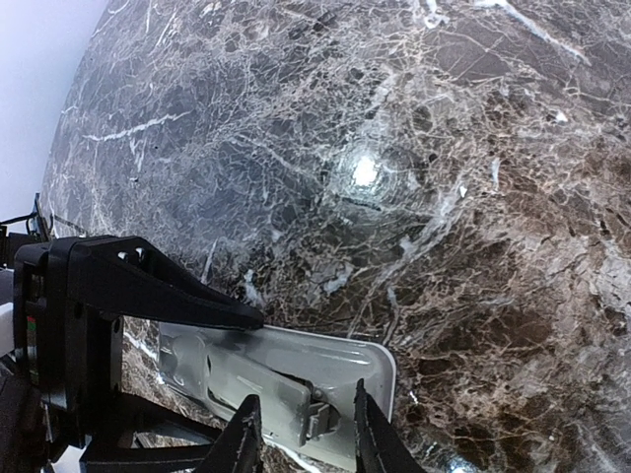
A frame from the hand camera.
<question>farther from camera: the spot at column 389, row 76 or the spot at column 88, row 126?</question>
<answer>The spot at column 88, row 126</answer>
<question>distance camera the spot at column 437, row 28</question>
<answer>114 mm</answer>
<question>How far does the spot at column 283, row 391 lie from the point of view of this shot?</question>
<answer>108 mm</answer>
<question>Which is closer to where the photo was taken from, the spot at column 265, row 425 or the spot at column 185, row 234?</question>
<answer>The spot at column 265, row 425</answer>
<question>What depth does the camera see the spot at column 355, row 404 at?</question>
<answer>98 mm</answer>
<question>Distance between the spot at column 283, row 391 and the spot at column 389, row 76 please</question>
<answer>128 mm</answer>
